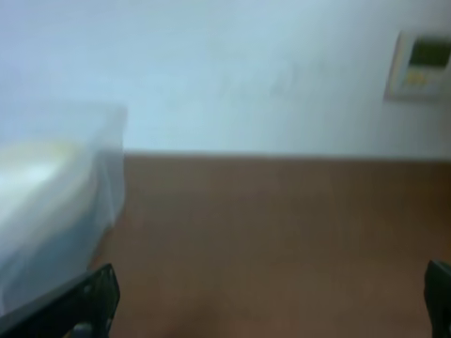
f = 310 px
(1) To get my fingers lined up with the container at <46, 184>, which way and how far do I move sideways?
a) right: 17.0 cm
b) left: 17.0 cm
Solution: b
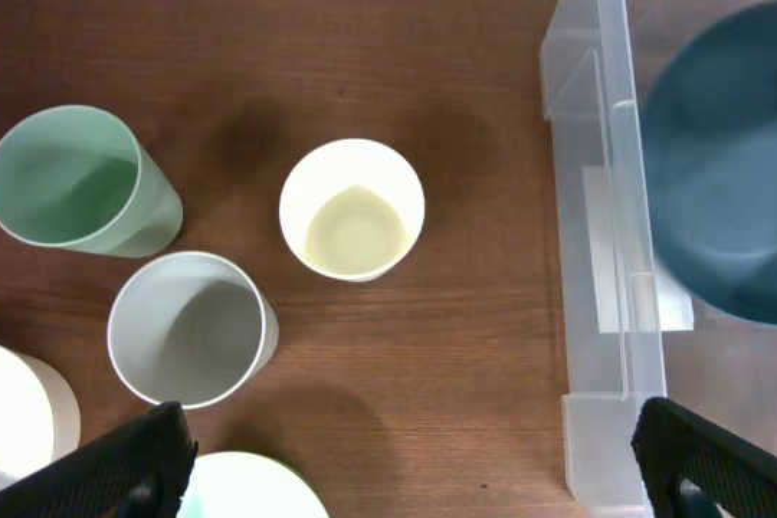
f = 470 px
(2) To get my fingers lined up with the white plastic cup at <192, 328>, which way and how far do I move sideways?
a) left: 14.6 cm
b) right: 14.6 cm
Solution: a
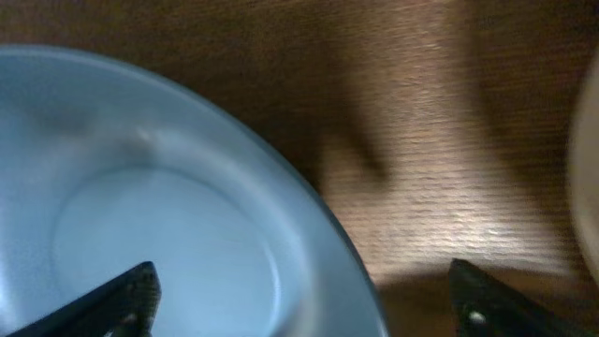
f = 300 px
(3) To get my fingers lined up with the blue plate at <142, 181>, which way and how far do I move sideways?
a) left: 6.9 cm
b) right: 6.9 cm
Solution: a
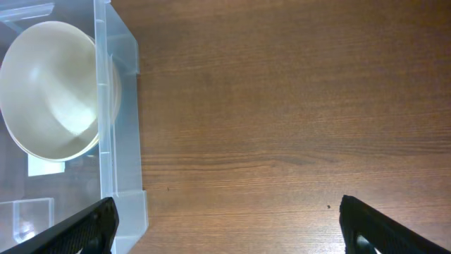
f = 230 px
(4) To get my fingers lined up with the container at <49, 190>, which way and how far do I move sideways?
a) left: 31.0 cm
b) right: 31.0 cm
Solution: a
